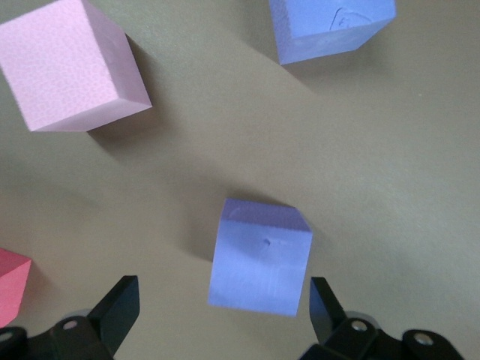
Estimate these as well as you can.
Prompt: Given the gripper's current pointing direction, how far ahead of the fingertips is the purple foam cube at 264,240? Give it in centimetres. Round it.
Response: 2 centimetres more.

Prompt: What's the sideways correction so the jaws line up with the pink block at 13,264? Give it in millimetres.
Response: Something like 180 millimetres to the left.

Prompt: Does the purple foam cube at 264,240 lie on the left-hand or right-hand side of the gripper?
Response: Right, as far as I can tell.

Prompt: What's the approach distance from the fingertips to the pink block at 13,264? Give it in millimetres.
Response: 75 millimetres in the pointing direction.

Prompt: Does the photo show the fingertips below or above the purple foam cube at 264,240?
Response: In the photo, the fingertips are below the purple foam cube at 264,240.

